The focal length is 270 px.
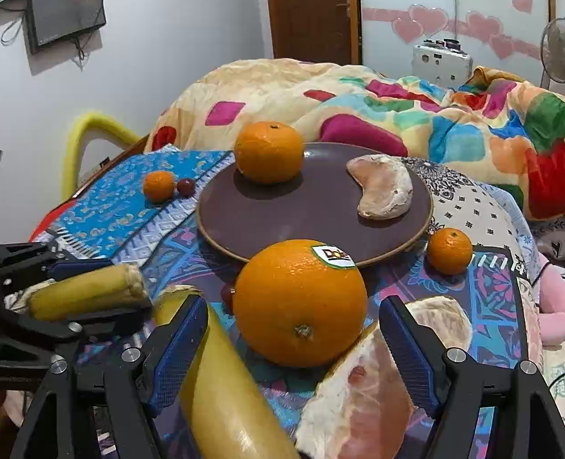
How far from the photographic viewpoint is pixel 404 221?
0.617ft

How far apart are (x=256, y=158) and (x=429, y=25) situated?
196.7 centimetres

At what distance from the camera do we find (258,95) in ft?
2.009

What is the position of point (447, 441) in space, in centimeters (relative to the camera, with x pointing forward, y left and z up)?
(3.8, -3.6, -4.7)

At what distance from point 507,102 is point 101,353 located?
88.4cm

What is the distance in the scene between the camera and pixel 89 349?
138 millimetres

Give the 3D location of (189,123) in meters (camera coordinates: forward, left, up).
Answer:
(0.655, 0.246, 0.278)

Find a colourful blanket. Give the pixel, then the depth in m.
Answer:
(432, 114), 0.456 m

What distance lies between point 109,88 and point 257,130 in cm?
134.8

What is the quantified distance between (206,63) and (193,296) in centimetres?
210.0

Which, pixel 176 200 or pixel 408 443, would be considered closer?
pixel 408 443

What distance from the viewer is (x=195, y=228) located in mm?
222

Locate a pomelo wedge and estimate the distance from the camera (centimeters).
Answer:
(362, 407), 9.5 centimeters

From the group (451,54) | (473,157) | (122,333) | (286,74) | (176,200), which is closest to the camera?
(122,333)

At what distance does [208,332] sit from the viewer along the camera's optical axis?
4.69 inches

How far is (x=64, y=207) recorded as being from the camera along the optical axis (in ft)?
1.607

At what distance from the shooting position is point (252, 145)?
23.0 cm

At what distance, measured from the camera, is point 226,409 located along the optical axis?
0.087 meters
